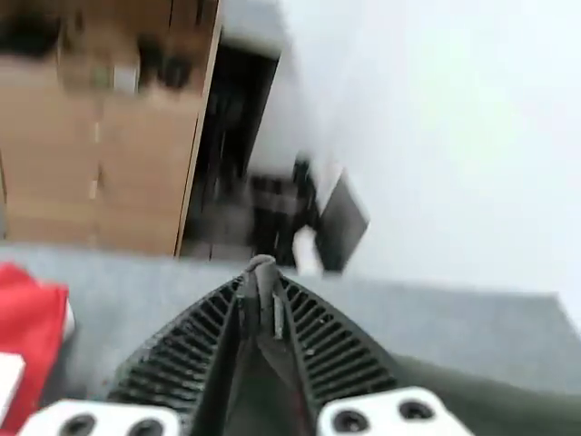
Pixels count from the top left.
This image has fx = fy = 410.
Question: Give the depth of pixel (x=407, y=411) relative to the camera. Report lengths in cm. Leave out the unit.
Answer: 7.5

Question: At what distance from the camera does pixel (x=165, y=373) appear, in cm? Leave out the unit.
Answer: 8.5

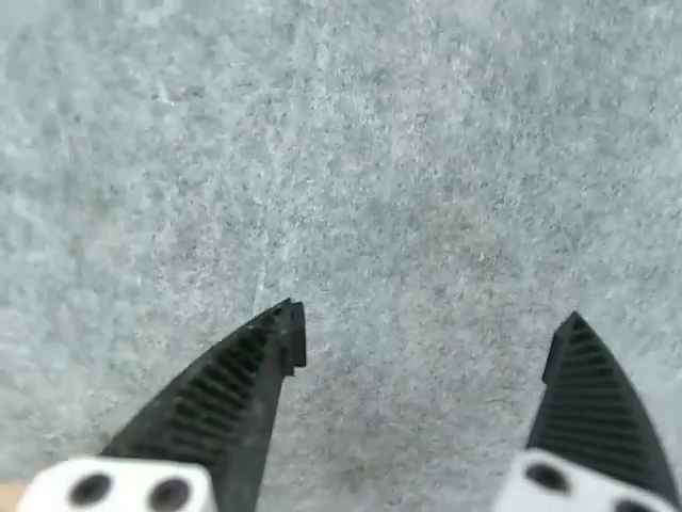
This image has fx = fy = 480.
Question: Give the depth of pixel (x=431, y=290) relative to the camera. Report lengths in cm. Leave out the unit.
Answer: 21.0

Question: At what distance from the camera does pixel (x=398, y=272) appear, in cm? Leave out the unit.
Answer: 20.7

